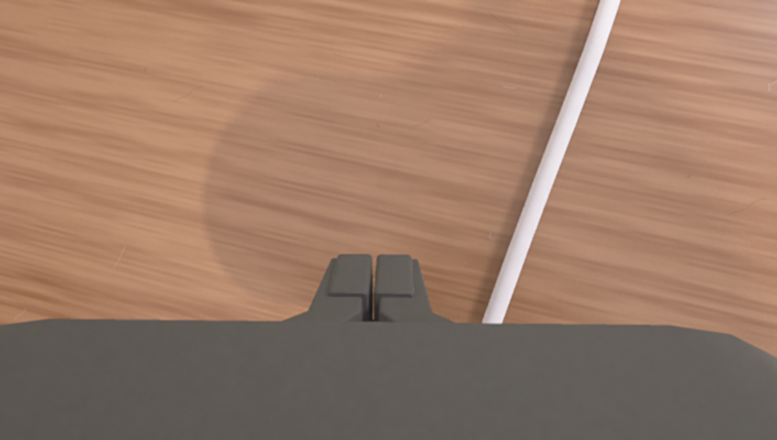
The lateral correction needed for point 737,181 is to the right.
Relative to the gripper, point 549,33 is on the right.
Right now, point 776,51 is five inches from the gripper tips.
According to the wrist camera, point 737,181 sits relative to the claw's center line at one inch up.
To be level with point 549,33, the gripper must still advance two inches.
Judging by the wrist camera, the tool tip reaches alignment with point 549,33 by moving up.
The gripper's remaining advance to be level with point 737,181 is one inch.
